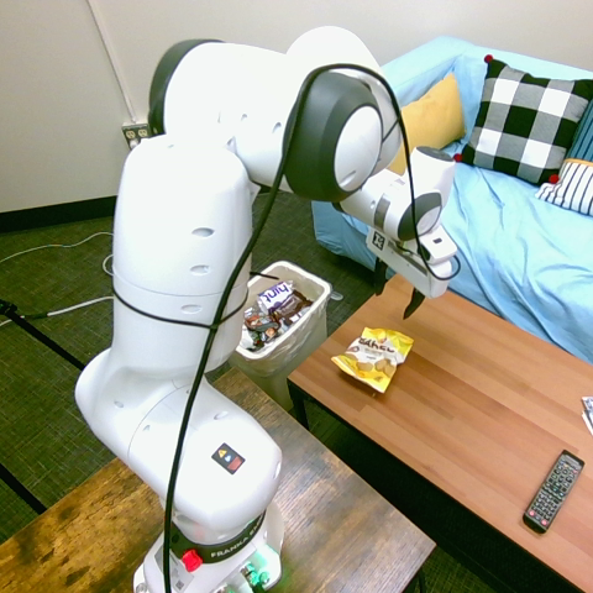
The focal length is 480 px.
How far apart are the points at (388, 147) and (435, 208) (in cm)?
24.6
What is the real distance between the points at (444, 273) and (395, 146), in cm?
35.9
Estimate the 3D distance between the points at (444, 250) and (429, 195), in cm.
13.1
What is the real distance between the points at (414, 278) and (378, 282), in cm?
12.1
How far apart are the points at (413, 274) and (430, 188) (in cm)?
19.9
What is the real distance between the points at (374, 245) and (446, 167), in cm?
24.9
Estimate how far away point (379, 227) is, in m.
0.78
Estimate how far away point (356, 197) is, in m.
0.77
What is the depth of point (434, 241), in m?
0.86
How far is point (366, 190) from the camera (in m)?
0.76
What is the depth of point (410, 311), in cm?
97.5
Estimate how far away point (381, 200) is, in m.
0.75
